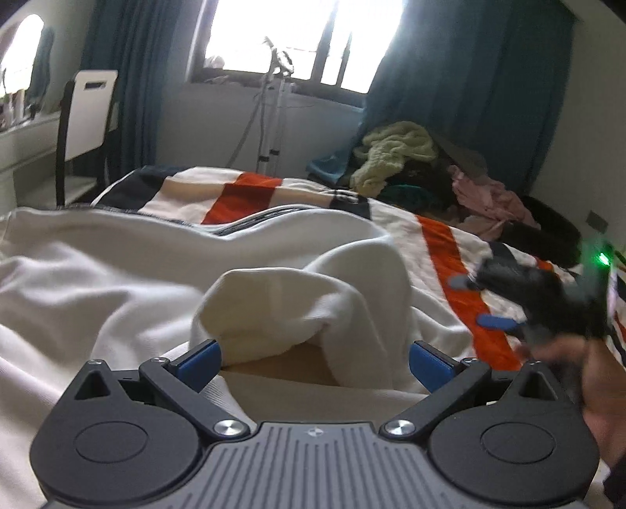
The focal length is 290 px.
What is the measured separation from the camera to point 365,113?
1.40 metres

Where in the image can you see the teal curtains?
(470, 98)

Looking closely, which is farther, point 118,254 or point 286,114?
point 286,114

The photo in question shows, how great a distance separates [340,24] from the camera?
1.28m

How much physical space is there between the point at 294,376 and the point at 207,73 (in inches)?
71.55

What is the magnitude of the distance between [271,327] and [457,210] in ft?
4.25

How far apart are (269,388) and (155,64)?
1.77 m

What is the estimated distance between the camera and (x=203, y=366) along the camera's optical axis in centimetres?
11.7

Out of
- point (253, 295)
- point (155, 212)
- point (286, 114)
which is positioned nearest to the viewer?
point (253, 295)

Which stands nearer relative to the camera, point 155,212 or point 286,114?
point 155,212

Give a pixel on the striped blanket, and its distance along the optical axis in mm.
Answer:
(442, 251), 571 mm

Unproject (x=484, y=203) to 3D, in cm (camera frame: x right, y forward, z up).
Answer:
(80.7, 122.5, 33.5)

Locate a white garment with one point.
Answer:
(117, 282)

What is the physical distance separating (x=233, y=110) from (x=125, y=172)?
0.74 meters

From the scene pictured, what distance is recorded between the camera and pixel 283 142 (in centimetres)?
153.6

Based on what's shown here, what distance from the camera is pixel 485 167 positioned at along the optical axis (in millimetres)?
1373

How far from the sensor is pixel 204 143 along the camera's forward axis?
4.873 ft

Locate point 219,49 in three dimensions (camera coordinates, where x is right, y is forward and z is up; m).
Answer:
(-0.599, 1.315, 1.360)

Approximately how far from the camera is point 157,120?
1.36 m

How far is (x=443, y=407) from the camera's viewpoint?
0.223 feet
